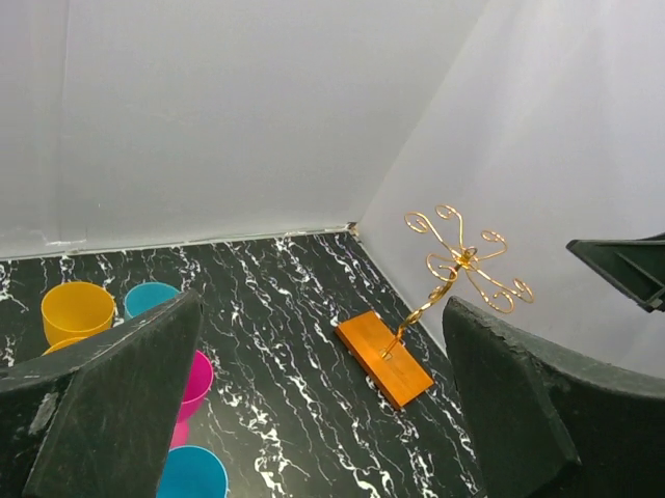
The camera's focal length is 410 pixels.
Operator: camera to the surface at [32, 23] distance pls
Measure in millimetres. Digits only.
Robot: 540
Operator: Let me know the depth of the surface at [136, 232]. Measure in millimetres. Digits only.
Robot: 859
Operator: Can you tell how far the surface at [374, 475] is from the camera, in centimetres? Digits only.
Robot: 68.6
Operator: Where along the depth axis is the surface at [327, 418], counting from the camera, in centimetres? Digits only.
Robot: 73.1
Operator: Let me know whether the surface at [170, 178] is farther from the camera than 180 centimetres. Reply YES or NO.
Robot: NO
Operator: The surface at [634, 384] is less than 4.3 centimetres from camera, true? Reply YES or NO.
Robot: NO
